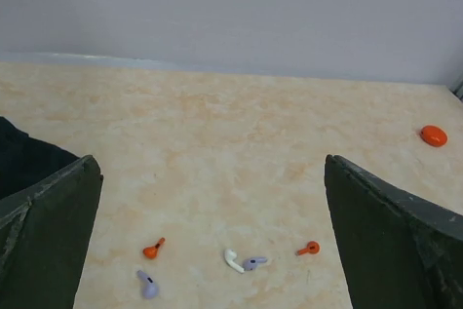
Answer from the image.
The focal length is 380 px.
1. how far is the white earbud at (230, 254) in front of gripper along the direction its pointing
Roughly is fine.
9cm.
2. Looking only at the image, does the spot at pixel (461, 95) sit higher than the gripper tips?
Yes.
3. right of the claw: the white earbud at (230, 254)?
Yes
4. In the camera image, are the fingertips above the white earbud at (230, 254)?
Yes.
